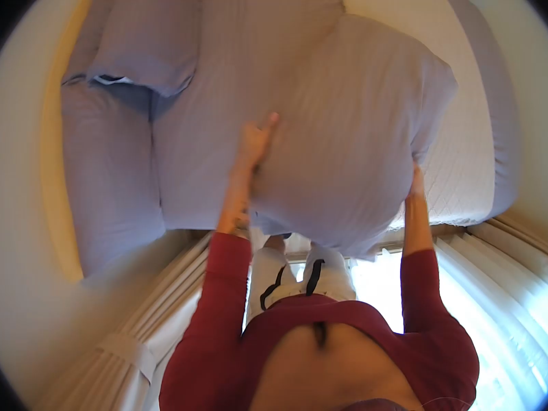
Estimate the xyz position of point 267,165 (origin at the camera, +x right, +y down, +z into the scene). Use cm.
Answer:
(-1.2, -7.3, 38.5)

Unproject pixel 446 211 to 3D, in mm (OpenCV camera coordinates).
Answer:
(621, 17, 571)

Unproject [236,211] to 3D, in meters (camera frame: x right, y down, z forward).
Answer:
(-0.066, 0.011, 0.365)

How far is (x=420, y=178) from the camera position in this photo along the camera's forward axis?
1.235ft

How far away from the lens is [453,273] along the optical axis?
0.738 metres

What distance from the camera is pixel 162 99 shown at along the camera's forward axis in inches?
24.38

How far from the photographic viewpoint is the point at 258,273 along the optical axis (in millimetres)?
693

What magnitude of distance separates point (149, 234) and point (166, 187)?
200 millimetres

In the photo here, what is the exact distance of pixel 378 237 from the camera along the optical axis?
429mm

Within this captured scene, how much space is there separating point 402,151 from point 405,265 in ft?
0.774

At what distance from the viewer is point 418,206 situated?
14.82 inches

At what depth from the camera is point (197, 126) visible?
24.49 inches

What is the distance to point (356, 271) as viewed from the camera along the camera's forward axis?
1.053 m

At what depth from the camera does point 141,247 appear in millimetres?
700

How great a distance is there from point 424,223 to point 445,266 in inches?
31.25

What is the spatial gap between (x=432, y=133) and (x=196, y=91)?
2.307ft

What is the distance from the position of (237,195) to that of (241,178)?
0.032 m
